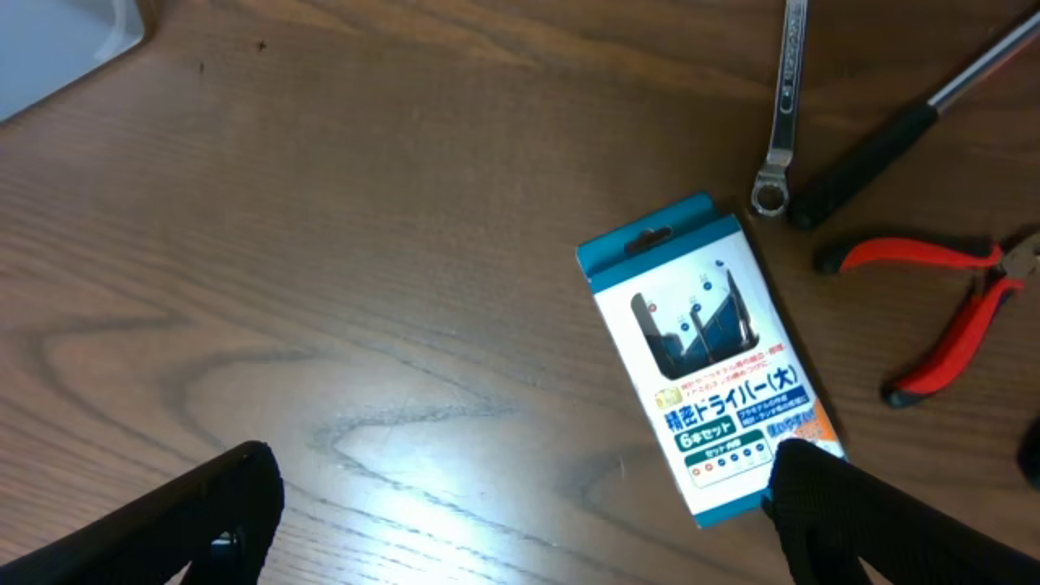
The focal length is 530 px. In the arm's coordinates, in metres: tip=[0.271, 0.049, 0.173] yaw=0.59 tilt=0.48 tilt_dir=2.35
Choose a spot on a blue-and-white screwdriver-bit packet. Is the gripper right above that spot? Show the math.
Blue-and-white screwdriver-bit packet: at (706, 358)
Going straight down, the gripper lands at: (551, 372)
Offset right in the picture ≈ 0.074 m
Offset up in the picture ≈ 0.010 m
Picture right, in the arm's axes = (cos(yaw), sin(yaw)) = (cos(0.59), sin(0.59)) = (0.831, 0.556)
Picture up, in the arm's axes = (-sin(yaw), cos(yaw)) = (-0.556, 0.831)
Move = offset right × picture right + offset up × picture up = 0.074 × (0.831, 0.556) + 0.010 × (-0.556, 0.831) = (0.056, 0.049) m
Goal = tip + move = (0.271, 0.049) + (0.056, 0.049) = (0.327, 0.098) m
Distance to move = √(0.056² + 0.049²) = 0.074 m
Lined up (within 0.02 m)? 0.074 ≥ 0.02, so no
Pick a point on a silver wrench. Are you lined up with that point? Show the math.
Silver wrench: at (785, 98)
Going straight down, the gripper lands at: (551, 372)
Offset right in the picture ≈ 0.117 m
Offset up in the picture ≈ 0.141 m
Picture right, in the arm's axes = (cos(yaw), sin(yaw)) = (cos(0.59), sin(0.59)) = (0.831, 0.556)
Picture up, in the arm's axes = (-sin(yaw), cos(yaw)) = (-0.556, 0.831)
Move = offset right × picture right + offset up × picture up = 0.117 × (0.831, 0.556) + 0.141 × (-0.556, 0.831) = (0.019, 0.182) m
Goal = tip + move = (0.271, 0.049) + (0.019, 0.182) = (0.290, 0.231) m
Distance to move = √(0.019² + 0.182²) = 0.183 m
Lined up (within 0.02 m)? 0.183 ≥ 0.02, so no
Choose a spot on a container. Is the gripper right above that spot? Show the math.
Container: at (59, 47)
Going straight down, the gripper lands at: (551, 372)
Offset right in the picture ≈ -0.293 m
Offset up in the picture ≈ 0.186 m
Picture right, in the arm's axes = (cos(yaw), sin(yaw)) = (cos(0.59), sin(0.59)) = (0.831, 0.556)
Picture up, in the arm's axes = (-sin(yaw), cos(yaw)) = (-0.556, 0.831)
Move = offset right × picture right + offset up × picture up = -0.293 × (0.831, 0.556) + 0.186 × (-0.556, 0.831) = (-0.347, -0.008) m
Goal = tip + move = (0.271, 0.049) + (-0.347, -0.008) = (-0.076, 0.041) m
Distance to move = √((-0.347)² + (-0.008)²) = 0.347 m
Lined up (within 0.02 m)? 0.347 ≥ 0.02, so no
